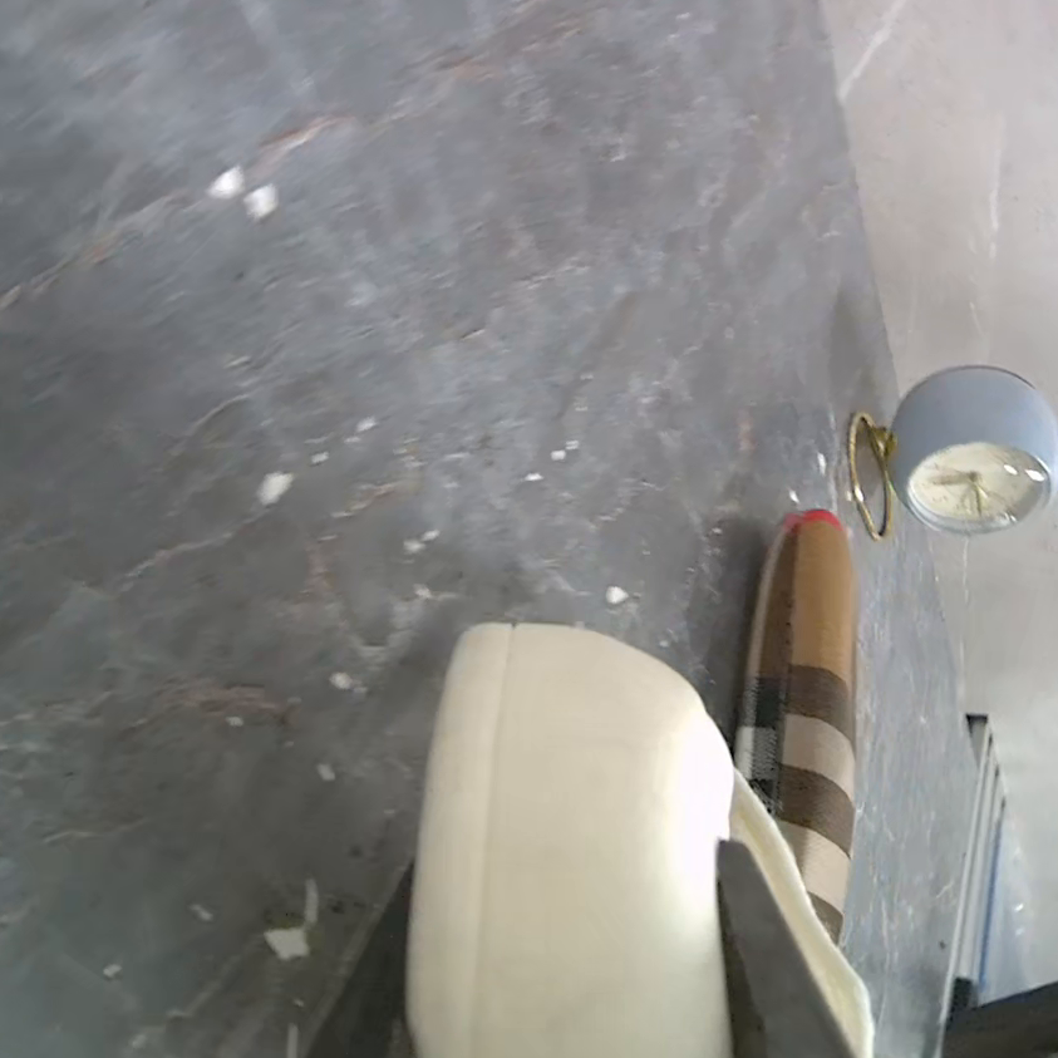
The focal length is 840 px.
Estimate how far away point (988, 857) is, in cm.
63.7
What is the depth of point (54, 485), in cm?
12.6
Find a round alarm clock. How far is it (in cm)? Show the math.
Location: (974, 442)
Endpoints: (953, 368), (964, 534)
Apparent span = sqrt((964 - 953)**2 + (534 - 368)**2) = 166 px
True span ~ 9.1 cm
Depth = focal length * true span / apparent span = 840 * 9.1 / 166 = 46.0 cm
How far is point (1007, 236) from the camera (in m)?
0.578
